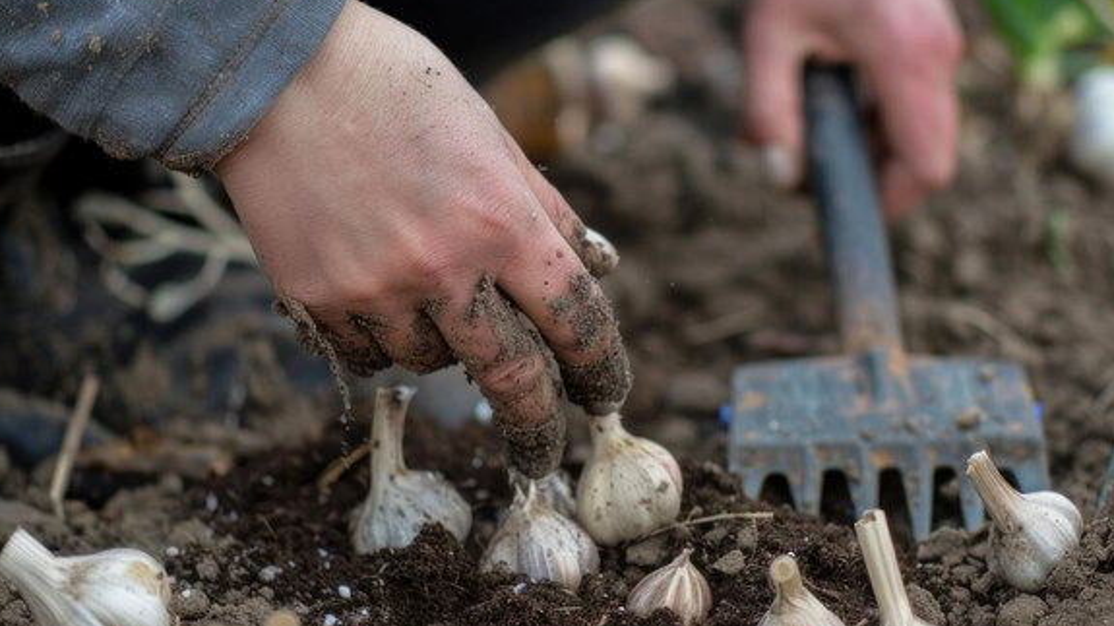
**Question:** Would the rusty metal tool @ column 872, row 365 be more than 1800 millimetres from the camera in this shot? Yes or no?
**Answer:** No.

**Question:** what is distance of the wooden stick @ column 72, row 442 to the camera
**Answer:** 875 millimetres.

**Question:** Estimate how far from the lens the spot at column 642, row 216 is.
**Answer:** 1082 millimetres.

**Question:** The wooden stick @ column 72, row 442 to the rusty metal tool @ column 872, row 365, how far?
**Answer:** 301 millimetres.

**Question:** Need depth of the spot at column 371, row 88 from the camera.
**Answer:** 686 millimetres.

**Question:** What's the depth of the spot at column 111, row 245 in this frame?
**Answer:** 1005 millimetres.

